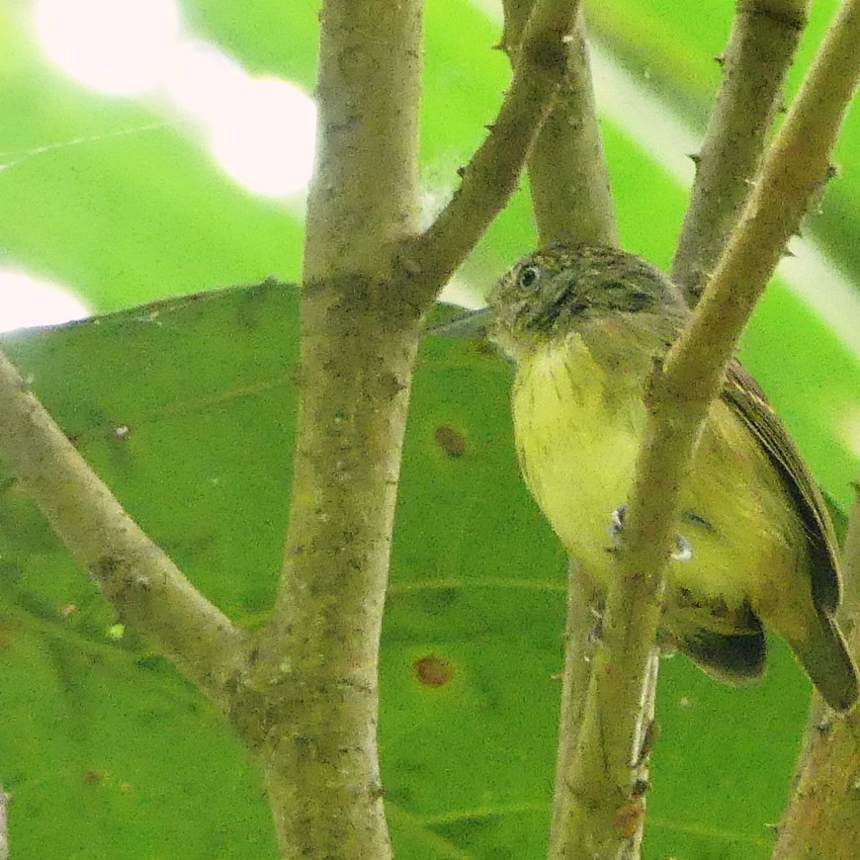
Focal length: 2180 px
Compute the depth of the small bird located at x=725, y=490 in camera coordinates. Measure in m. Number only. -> 0.376
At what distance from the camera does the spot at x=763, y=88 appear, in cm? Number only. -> 35.0
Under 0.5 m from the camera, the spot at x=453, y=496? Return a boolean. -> true
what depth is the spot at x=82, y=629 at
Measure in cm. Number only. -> 38.1
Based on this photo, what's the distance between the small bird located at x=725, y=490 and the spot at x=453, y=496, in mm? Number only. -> 52
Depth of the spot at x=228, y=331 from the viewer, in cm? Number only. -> 37.8
